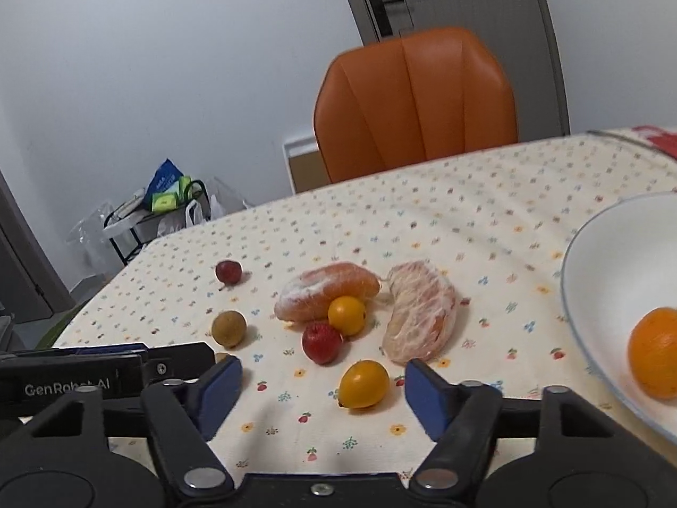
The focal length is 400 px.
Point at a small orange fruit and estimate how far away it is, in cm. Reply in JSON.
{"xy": [347, 313], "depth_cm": 24.9}
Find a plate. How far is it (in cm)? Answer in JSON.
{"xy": [657, 251], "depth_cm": 18.9}
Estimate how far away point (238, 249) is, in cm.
43.9
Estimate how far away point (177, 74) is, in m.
1.736
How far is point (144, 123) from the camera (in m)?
1.899
